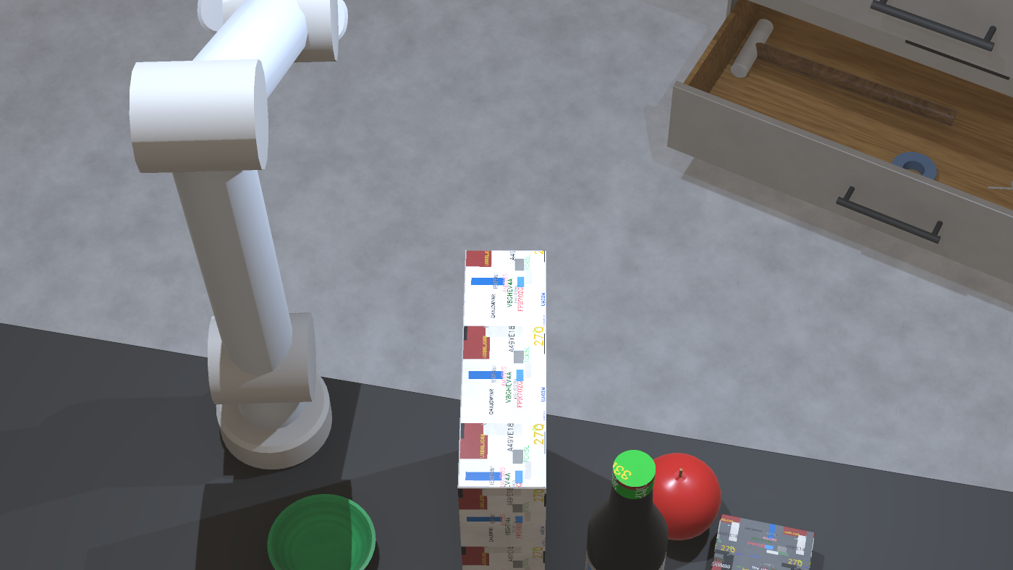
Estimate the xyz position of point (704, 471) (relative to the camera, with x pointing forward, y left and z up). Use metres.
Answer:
(1.432, -0.160, -0.151)

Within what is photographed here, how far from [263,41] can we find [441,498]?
44.8 cm

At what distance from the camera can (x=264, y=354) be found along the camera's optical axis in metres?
1.393

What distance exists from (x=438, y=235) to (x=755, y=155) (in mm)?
510

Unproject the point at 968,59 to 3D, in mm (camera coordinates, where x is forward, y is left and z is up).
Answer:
(2157, -563, 275)

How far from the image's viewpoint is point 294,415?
148.8 cm

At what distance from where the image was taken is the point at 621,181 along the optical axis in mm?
2799

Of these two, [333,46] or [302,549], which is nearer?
[333,46]

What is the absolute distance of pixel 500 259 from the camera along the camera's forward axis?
1291mm

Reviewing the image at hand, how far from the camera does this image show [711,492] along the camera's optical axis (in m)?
1.426

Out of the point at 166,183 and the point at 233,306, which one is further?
the point at 166,183

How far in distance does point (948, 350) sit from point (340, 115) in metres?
1.035

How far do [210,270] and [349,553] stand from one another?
0.298m

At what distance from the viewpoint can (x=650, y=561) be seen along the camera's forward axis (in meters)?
1.296

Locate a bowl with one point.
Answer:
(322, 535)

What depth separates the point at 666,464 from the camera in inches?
56.44

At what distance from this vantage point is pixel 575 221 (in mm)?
2752

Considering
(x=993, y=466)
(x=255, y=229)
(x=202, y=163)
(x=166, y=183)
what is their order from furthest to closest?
1. (x=166, y=183)
2. (x=993, y=466)
3. (x=255, y=229)
4. (x=202, y=163)
